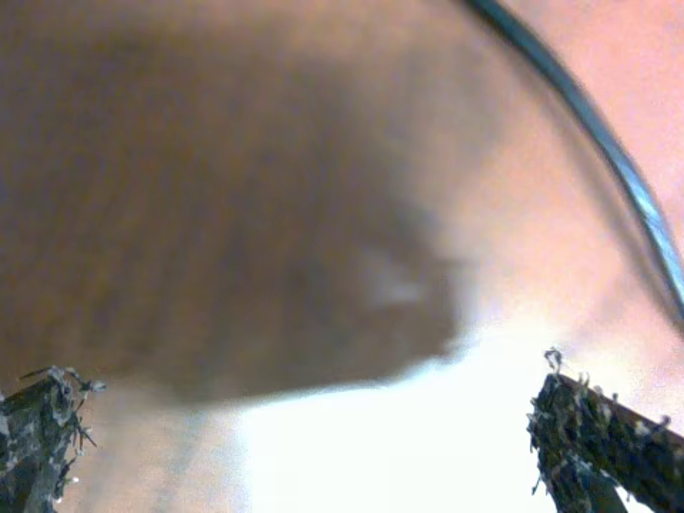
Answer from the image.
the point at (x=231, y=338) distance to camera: 11.0 cm
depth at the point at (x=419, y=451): 12.2 cm
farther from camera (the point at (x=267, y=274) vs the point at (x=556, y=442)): the point at (x=267, y=274)
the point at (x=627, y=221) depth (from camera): 12.7 cm
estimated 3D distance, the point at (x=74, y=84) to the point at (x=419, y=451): 12.1 cm
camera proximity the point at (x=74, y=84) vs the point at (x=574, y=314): the point at (x=74, y=84)
